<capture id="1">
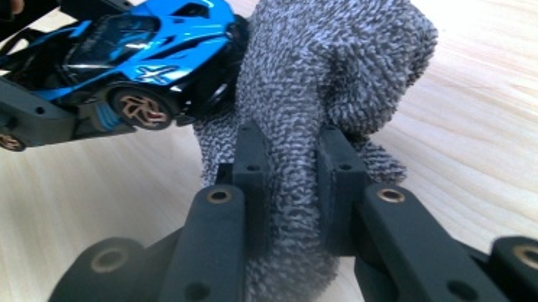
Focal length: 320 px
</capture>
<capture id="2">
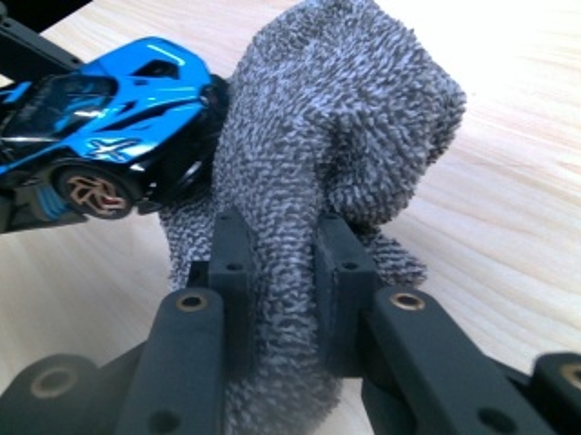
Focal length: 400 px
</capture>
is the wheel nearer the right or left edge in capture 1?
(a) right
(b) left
(b)
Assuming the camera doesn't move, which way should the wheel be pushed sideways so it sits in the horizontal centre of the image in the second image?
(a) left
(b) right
(b)
